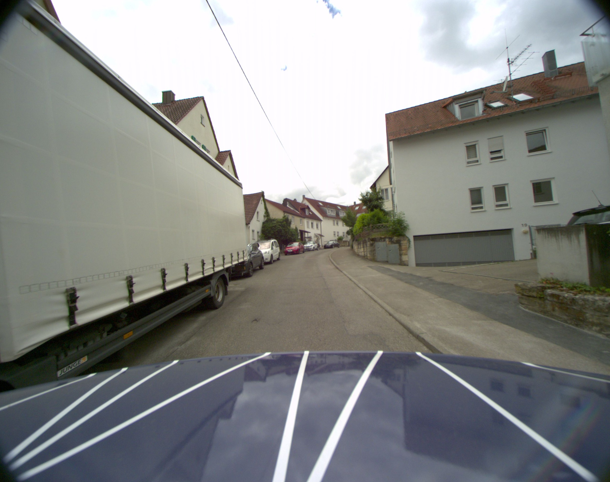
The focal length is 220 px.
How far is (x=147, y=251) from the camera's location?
283cm

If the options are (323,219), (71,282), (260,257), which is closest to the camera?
(71,282)

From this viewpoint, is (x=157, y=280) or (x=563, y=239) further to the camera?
(x=563, y=239)

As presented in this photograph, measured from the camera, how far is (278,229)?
1109 inches

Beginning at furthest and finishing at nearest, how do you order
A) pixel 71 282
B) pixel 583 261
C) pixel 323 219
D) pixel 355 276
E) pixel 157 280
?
pixel 323 219
pixel 355 276
pixel 583 261
pixel 157 280
pixel 71 282

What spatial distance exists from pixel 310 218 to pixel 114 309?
4056 cm

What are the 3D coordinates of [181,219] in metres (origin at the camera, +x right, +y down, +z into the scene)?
(-2.07, -0.35, 3.66)

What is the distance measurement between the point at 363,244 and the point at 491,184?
787 cm

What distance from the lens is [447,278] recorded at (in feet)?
24.1

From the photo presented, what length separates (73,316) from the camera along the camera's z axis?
74.6 inches

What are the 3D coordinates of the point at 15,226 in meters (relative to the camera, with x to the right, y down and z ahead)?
(-2.06, -0.11, 1.56)

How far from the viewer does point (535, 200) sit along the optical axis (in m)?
13.4

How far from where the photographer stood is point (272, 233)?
2798 cm

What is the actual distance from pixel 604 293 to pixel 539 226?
1158 cm

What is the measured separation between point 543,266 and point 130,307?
629cm

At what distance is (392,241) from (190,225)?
12.0 m

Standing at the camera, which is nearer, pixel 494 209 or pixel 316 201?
pixel 494 209

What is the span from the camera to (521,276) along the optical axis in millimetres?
6199

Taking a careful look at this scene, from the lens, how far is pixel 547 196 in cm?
1312

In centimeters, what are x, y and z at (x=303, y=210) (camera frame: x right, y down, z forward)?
(-28, -603, 4309)

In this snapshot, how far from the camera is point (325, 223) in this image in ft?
167

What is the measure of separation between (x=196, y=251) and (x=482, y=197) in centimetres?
1509

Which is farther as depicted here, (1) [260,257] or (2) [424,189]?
(2) [424,189]
